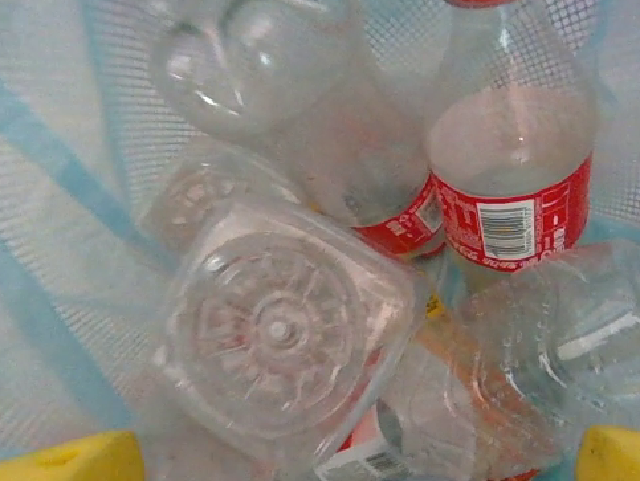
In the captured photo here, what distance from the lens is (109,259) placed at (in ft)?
1.239

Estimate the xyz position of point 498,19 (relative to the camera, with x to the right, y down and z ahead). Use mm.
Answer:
(54, -67, 156)

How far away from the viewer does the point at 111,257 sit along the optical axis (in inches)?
14.87

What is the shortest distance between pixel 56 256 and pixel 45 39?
0.156m

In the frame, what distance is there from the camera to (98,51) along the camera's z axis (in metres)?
0.407

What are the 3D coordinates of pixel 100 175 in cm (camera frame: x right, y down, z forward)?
(-16.3, -4.8, 39.7)

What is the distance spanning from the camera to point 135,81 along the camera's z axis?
41.6 centimetres

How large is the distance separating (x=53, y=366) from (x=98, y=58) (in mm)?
231

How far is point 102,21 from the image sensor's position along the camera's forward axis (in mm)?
390

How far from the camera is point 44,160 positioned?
401 millimetres

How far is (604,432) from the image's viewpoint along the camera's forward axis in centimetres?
8.2

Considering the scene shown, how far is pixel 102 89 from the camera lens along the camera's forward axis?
1.356ft

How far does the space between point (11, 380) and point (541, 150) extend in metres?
0.352

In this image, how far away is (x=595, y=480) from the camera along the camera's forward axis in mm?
84

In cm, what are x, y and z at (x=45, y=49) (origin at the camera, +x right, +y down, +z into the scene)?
(-19.8, -13.8, 39.1)
